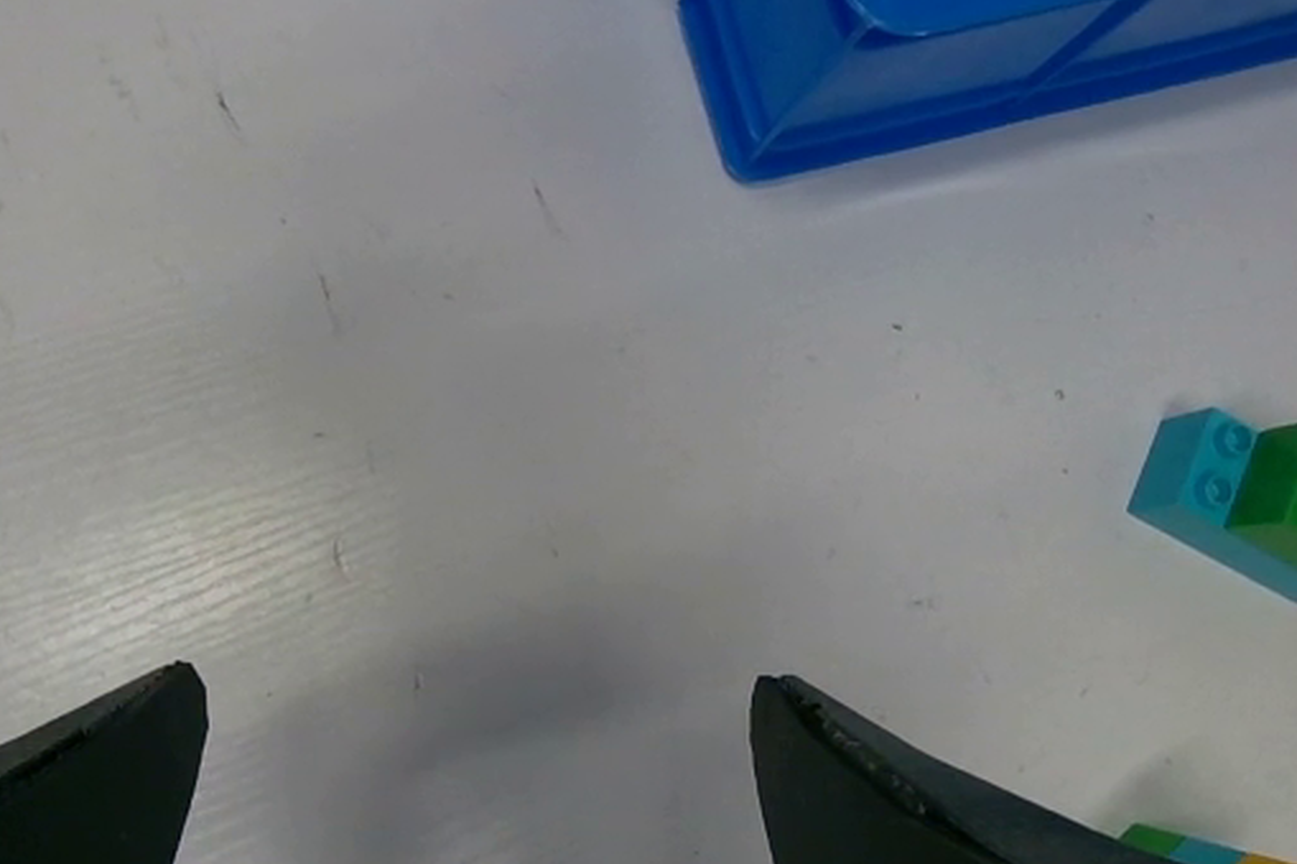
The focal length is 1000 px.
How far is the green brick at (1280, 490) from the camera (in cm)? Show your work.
Real span ≈ 3.6 cm
Edge pixels: (1280, 429), (1280, 559)
Span in the image = 559 − 429 = 130 px
Depth = focal length × real span / span in the image = 1000 × 3.6 / 130 = 27.7 cm
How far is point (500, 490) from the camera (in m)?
0.265
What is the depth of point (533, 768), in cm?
26.3
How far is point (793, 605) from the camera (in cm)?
27.6
